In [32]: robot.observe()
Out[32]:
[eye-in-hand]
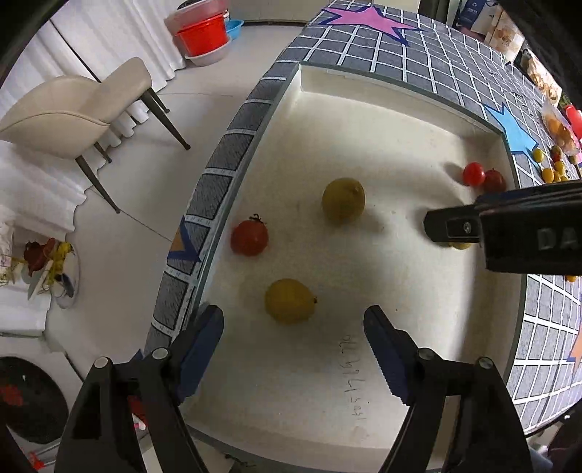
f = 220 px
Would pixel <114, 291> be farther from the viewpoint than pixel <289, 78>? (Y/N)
Y
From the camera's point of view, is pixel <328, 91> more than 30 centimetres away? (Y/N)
N
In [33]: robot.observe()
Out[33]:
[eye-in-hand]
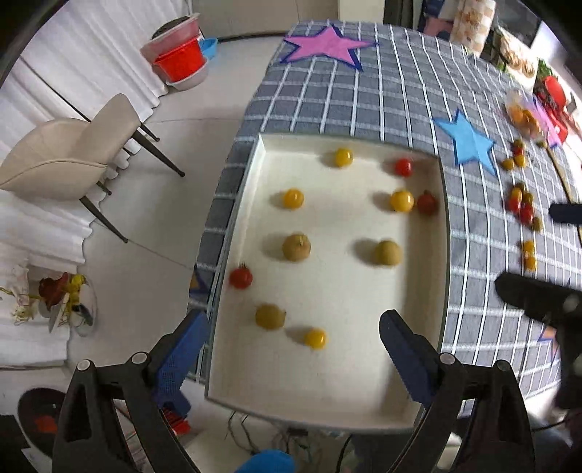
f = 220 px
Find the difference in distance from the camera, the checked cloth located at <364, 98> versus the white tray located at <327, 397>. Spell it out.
eight centimetres
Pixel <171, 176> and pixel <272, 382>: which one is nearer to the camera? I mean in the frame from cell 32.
pixel <272, 382>
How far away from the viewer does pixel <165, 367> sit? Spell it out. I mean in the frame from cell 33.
six centimetres
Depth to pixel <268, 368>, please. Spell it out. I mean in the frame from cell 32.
twelve centimetres
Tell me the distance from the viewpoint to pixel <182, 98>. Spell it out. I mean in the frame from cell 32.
ninety-five centimetres
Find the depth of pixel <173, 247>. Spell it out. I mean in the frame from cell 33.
eighty-six centimetres
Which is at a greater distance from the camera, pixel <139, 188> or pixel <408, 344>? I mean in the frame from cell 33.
pixel <139, 188>
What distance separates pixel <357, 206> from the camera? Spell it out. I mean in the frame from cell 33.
twenty-three centimetres
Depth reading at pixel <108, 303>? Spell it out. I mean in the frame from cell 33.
eighty-six centimetres
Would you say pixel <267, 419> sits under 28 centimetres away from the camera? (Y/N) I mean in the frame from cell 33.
Y
